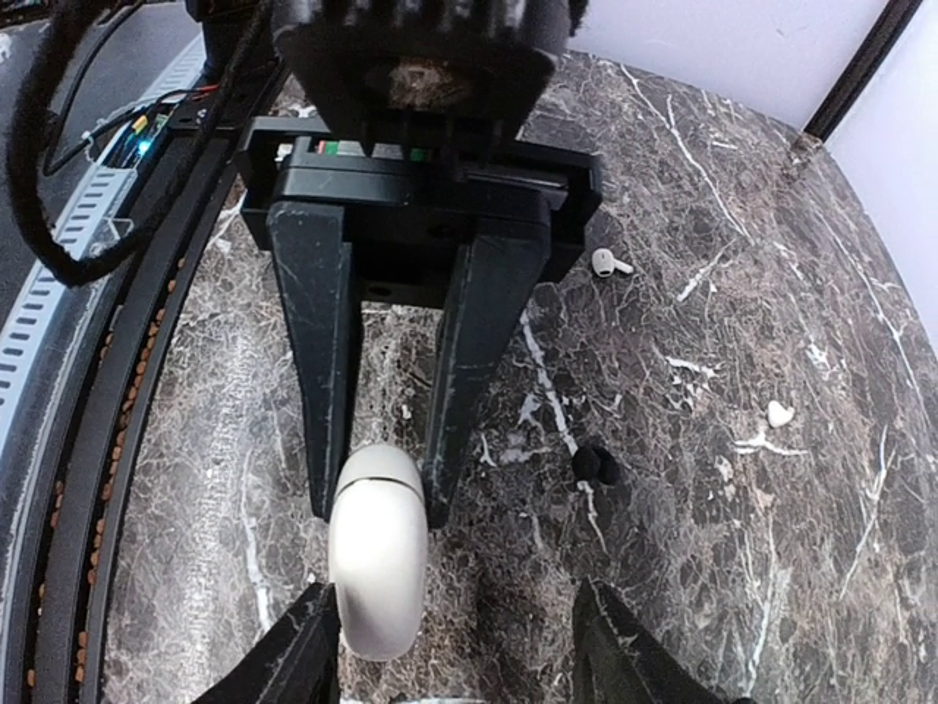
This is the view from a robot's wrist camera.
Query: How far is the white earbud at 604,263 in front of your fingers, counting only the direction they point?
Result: 25.2 cm
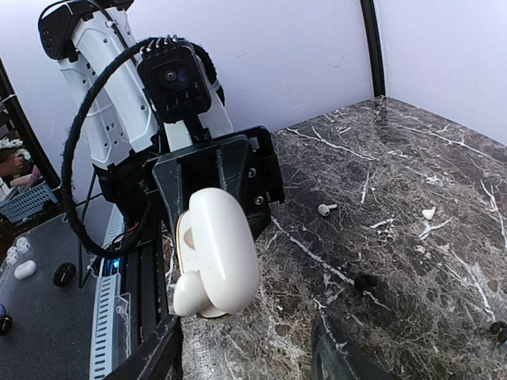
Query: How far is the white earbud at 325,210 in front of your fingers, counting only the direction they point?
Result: 28.2 cm
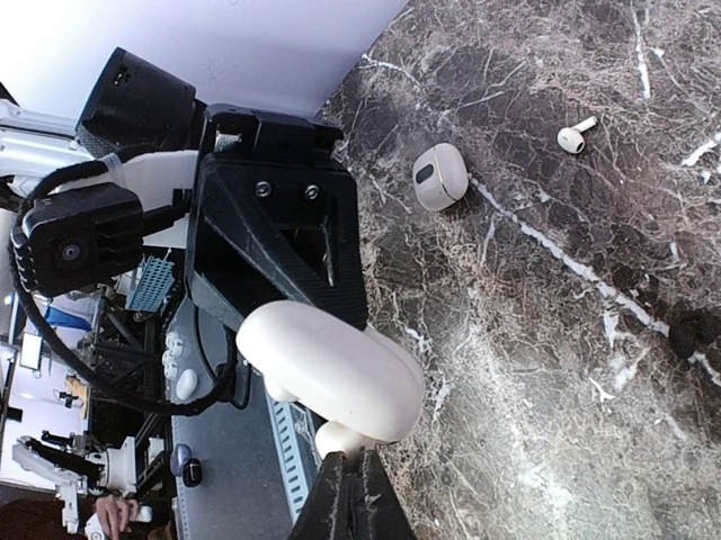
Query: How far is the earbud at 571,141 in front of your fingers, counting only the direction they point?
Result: 16.3 cm
